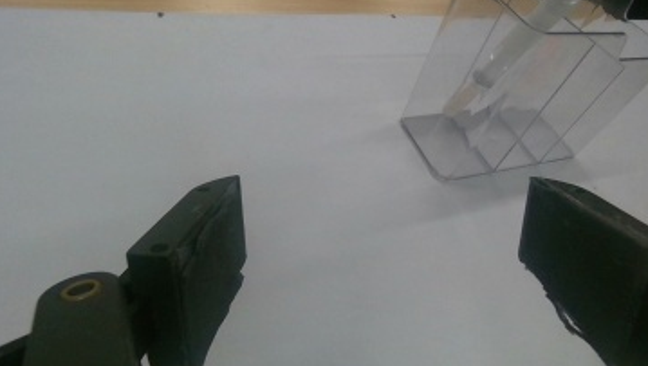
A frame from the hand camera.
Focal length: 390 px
Quick one: depth of the box at (524, 96)? 0.193 meters
Quick one: depth of the surface at (630, 146)? 0.306 meters
Quick one: depth of the surface at (352, 298)? 0.178 meters
